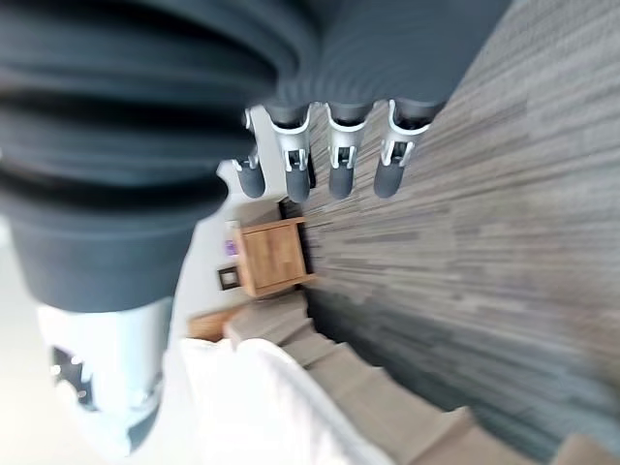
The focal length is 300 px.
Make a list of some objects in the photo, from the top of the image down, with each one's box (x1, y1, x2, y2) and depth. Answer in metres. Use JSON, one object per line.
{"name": "wooden nightstand", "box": [236, 217, 315, 297], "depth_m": 1.619}
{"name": "black picture frame", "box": [218, 266, 241, 291], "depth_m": 1.813}

